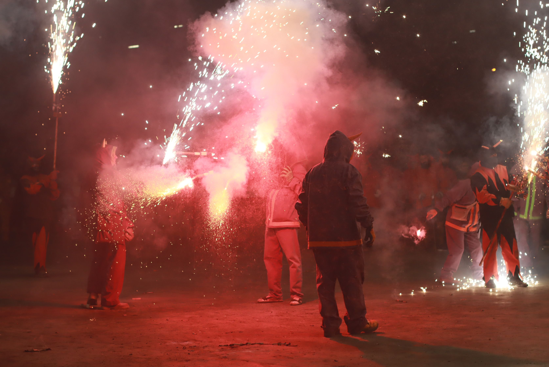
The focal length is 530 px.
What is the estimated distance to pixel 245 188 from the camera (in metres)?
9.30

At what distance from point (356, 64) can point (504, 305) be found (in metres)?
7.18

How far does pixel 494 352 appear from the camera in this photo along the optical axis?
4.03 metres

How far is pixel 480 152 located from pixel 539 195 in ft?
10.4

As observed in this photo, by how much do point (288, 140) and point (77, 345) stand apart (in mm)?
4434

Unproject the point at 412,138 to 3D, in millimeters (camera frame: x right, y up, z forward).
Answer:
(3944, 1292, 15217)

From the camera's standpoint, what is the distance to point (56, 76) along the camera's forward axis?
11115 millimetres

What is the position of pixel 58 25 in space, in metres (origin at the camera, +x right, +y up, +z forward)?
(-4.03, 2.95, 9.91)

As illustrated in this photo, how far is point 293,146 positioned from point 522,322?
3.57 metres

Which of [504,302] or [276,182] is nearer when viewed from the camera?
[504,302]

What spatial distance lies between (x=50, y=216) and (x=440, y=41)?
1033cm

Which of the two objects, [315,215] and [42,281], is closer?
[315,215]

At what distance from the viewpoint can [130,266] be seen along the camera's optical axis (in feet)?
36.0

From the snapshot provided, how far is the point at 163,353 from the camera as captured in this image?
13.7ft

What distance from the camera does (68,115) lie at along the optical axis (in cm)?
1359

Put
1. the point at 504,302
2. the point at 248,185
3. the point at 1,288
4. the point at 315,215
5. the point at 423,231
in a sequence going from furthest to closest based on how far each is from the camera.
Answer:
the point at 423,231 > the point at 248,185 > the point at 1,288 > the point at 504,302 > the point at 315,215

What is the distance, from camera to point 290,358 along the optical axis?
3.99m

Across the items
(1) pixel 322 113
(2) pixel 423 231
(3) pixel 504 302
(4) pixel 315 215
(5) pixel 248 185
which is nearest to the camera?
(4) pixel 315 215

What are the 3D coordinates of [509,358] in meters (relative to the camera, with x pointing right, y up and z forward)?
(1.70, -1.26, 3.85)

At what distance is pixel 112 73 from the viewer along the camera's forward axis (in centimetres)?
1263

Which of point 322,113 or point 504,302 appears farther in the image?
point 322,113

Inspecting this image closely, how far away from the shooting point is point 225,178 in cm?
927

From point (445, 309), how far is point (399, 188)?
8.20m
